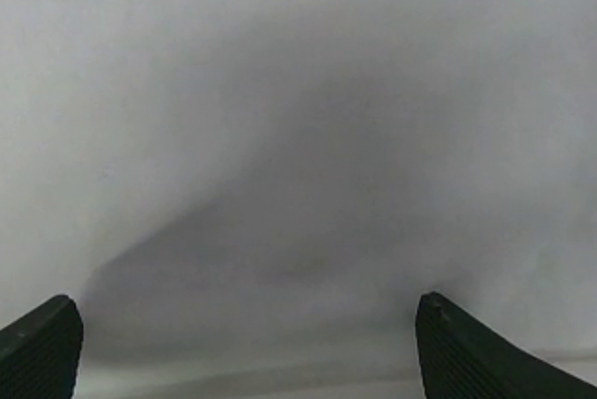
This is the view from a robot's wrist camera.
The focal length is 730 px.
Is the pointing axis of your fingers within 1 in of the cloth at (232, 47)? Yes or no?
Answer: no
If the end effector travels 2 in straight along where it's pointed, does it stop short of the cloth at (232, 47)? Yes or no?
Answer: no
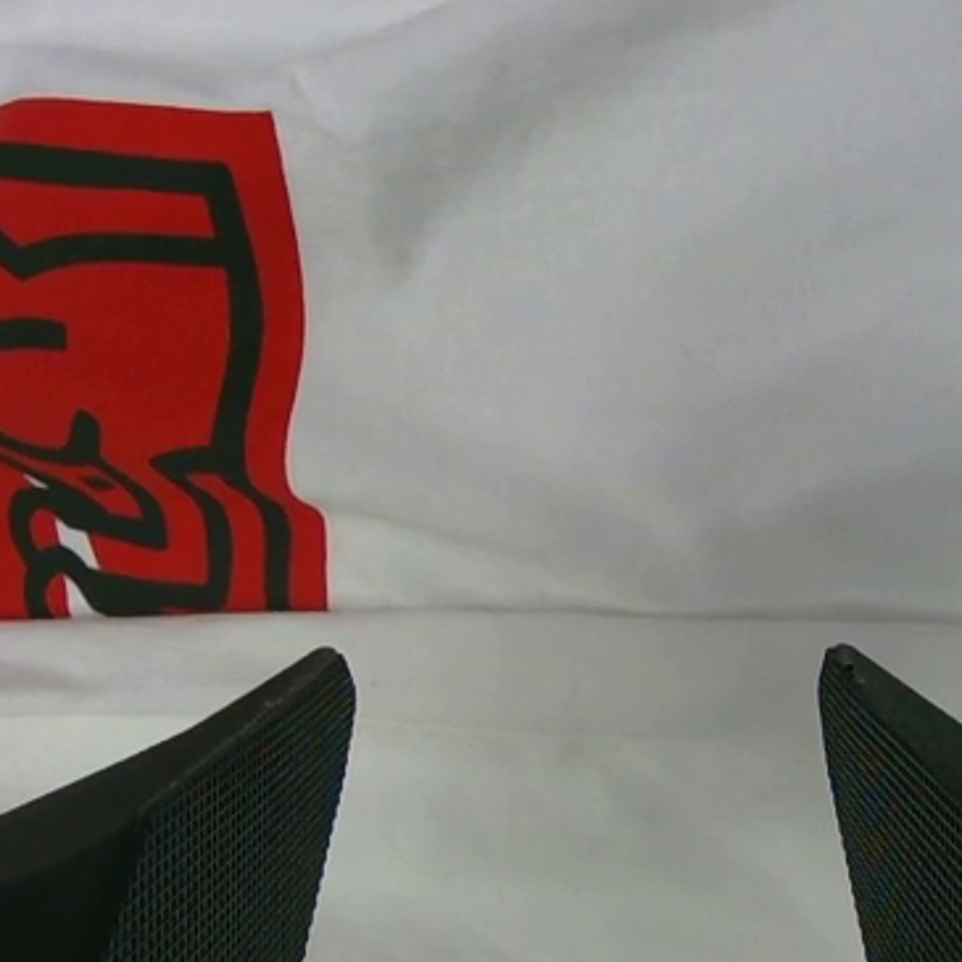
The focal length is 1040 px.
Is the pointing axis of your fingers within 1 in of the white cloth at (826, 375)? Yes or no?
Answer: no
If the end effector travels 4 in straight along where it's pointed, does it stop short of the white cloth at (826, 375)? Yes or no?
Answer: no
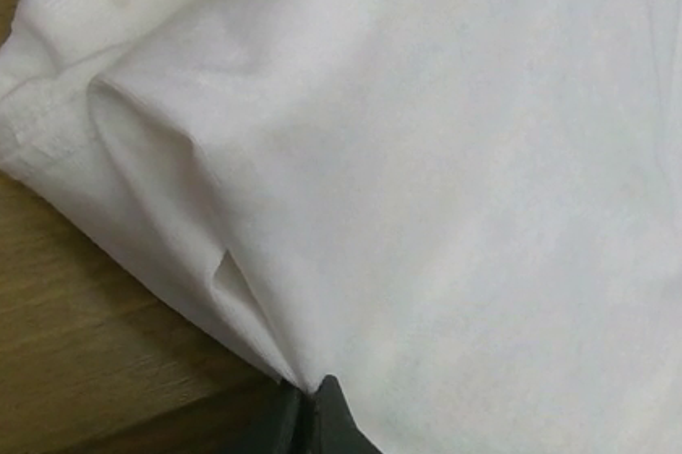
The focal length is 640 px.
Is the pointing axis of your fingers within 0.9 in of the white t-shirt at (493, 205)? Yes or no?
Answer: no
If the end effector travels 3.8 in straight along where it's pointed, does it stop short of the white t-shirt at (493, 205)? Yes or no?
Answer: no
